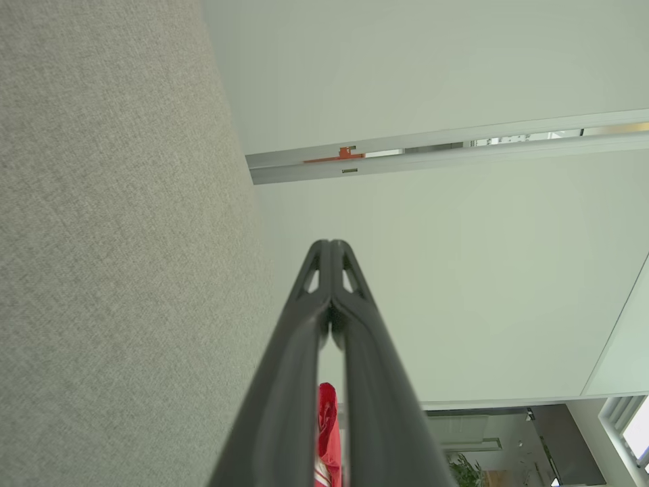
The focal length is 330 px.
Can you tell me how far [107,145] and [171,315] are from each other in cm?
12.2

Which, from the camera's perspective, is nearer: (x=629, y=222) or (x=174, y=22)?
(x=174, y=22)

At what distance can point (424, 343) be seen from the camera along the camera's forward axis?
1.05m

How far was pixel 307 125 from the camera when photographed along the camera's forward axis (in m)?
0.69

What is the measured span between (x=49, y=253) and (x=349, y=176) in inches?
25.80

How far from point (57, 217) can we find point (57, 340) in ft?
0.20

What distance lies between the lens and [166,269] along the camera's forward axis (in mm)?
233

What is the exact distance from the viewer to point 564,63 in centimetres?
58.2

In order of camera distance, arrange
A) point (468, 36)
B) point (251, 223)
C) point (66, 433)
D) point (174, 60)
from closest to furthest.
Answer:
point (66, 433)
point (174, 60)
point (251, 223)
point (468, 36)

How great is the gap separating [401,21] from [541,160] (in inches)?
16.32

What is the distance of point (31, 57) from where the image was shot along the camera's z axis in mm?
141

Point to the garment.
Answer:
(328, 432)

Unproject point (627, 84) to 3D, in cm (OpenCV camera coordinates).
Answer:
(58.4, -30.4, 59.3)

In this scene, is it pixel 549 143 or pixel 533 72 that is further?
pixel 549 143

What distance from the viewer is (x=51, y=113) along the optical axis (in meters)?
0.15

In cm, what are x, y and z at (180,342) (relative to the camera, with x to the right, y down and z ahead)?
(-10.7, 7.4, 24.3)

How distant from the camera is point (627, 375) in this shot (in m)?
1.05

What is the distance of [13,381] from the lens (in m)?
0.13
